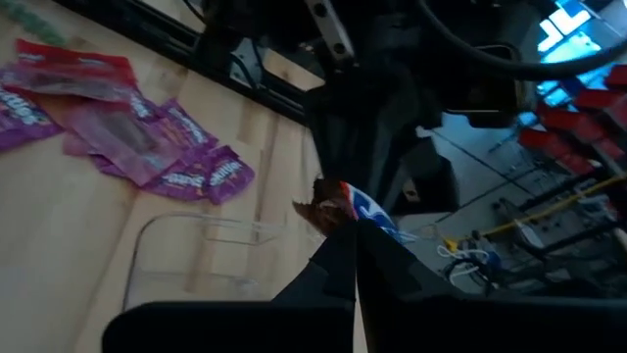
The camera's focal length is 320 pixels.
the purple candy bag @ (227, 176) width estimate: 6 centimetres.
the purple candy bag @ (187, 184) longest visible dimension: 6 centimetres.
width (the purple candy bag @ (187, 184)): 4 centimetres.
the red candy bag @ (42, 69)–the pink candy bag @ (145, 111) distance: 11 centimetres.
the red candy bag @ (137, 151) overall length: 11 centimetres.
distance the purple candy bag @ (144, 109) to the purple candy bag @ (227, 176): 13 centimetres.
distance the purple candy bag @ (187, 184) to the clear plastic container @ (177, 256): 9 centimetres.
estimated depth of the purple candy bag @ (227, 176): 42 centimetres.
